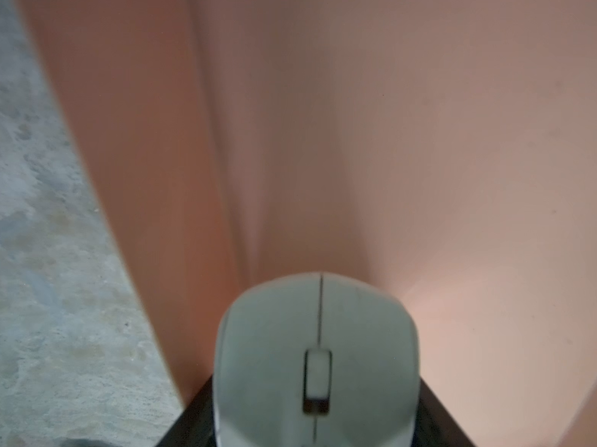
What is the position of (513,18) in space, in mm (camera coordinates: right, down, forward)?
(57, -50, 64)

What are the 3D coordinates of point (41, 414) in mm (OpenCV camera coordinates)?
(-176, 123, 182)

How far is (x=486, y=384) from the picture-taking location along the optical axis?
0.393 ft

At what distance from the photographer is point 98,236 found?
115 mm

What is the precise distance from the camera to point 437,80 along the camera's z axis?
0.071 metres

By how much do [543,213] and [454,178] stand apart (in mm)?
34

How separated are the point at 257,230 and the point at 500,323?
0.109m

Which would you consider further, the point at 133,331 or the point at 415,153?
the point at 133,331

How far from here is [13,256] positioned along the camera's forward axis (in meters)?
0.126

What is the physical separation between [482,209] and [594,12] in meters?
0.053

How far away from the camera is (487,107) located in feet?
0.238

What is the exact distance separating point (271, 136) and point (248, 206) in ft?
0.086

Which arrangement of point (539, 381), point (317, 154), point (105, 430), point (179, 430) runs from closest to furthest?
1. point (179, 430)
2. point (317, 154)
3. point (539, 381)
4. point (105, 430)

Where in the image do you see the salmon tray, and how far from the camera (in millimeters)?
(466, 153), 78 millimeters

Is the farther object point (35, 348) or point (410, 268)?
point (35, 348)

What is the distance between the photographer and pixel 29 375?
165 millimetres

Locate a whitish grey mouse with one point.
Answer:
[317, 343]

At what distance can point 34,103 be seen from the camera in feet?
0.310

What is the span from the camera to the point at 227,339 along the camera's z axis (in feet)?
0.223
